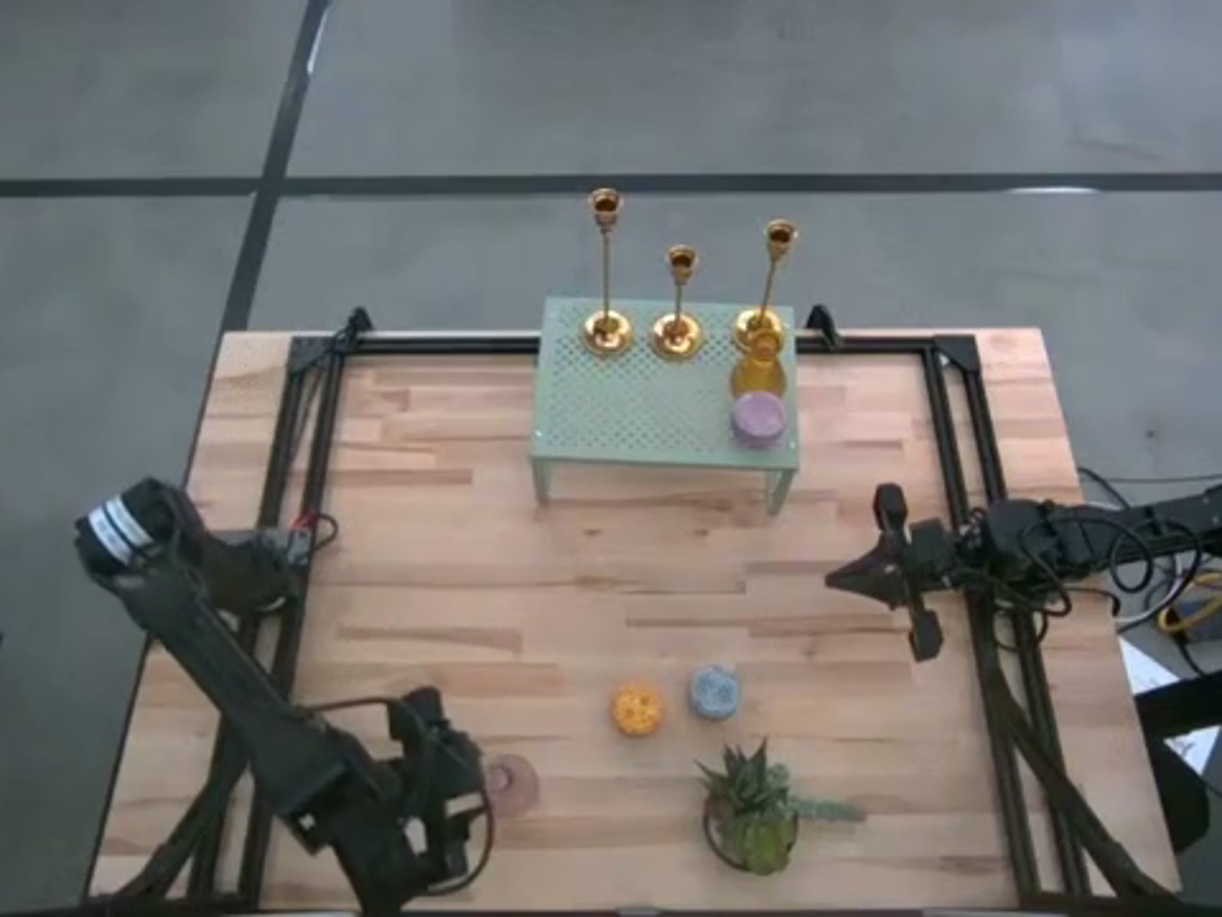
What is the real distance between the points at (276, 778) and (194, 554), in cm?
19.3
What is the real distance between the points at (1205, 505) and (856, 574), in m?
0.368
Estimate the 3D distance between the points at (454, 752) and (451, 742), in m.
0.010
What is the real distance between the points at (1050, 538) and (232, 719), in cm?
74.4
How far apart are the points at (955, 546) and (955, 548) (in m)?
0.003
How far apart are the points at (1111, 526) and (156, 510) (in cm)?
91.9
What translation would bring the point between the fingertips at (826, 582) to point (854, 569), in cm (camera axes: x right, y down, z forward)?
2.8, -1.5, -1.0
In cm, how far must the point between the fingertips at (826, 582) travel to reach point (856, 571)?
3.5
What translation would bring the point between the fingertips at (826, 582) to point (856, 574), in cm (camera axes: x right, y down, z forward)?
3.5, -0.8, 0.4
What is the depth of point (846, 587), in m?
0.883
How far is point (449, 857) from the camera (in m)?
0.752
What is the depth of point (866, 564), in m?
0.882
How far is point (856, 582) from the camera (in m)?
0.877
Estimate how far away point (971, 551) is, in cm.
85.3
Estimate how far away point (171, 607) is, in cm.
62.7
